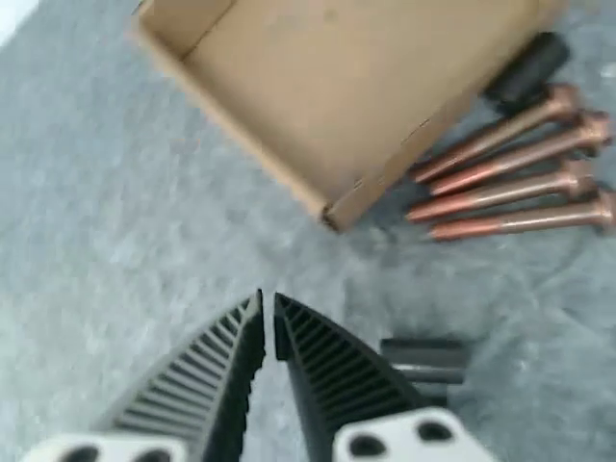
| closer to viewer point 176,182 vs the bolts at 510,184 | the bolts at 510,184 |
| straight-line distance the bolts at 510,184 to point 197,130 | 17 centimeters |
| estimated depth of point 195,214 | 25 centimeters |
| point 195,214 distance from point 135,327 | 7 centimeters |
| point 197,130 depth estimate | 26 centimeters |
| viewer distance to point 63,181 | 28 centimeters |
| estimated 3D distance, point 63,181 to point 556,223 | 28 centimeters |
